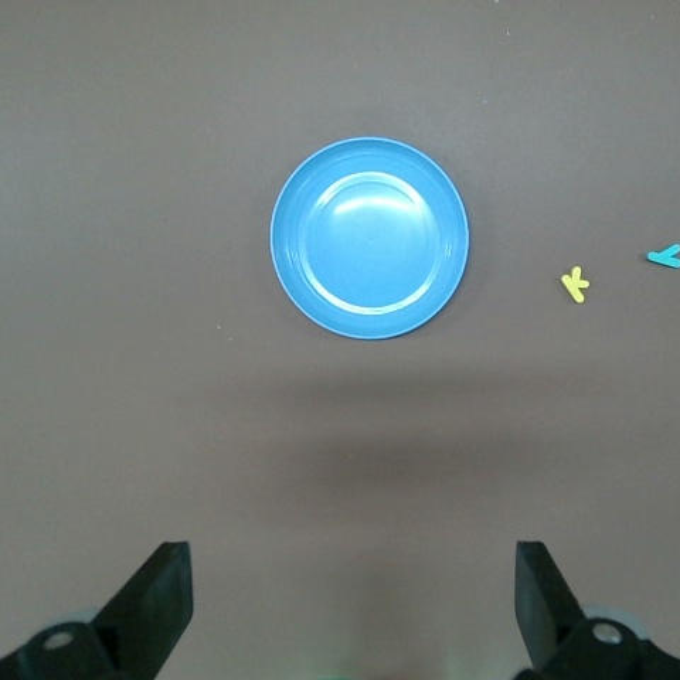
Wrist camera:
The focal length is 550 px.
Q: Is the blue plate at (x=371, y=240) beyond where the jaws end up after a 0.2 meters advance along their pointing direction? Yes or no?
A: Yes.
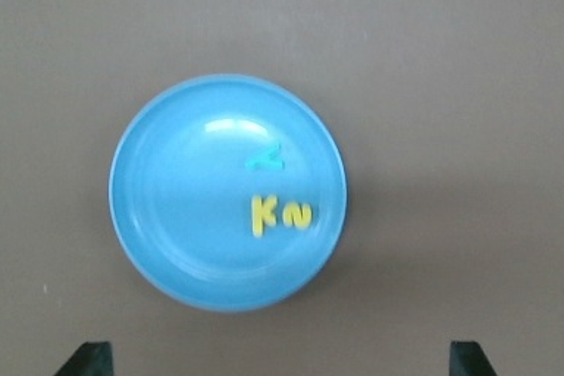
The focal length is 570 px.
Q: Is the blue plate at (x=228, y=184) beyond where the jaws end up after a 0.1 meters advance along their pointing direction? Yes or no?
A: Yes.
